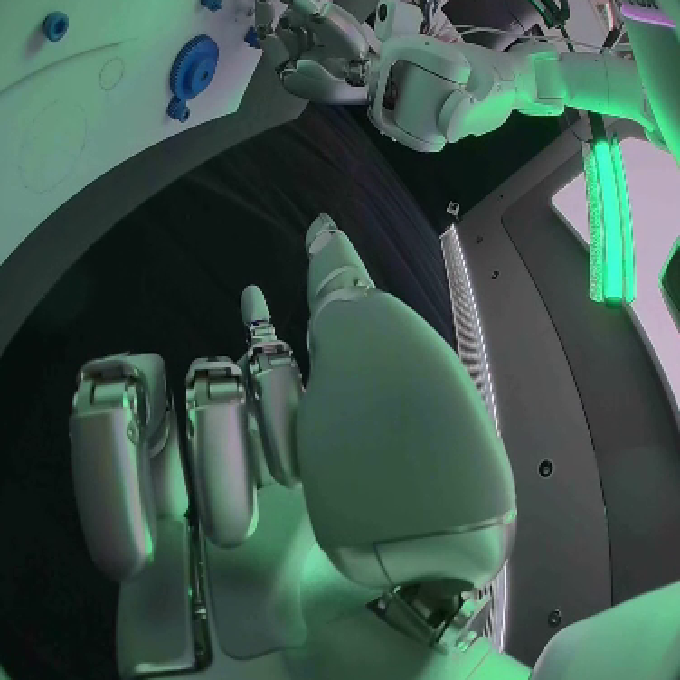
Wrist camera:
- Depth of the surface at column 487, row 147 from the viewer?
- around 213 cm
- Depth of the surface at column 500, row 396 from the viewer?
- around 122 cm
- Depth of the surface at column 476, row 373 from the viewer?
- around 143 cm
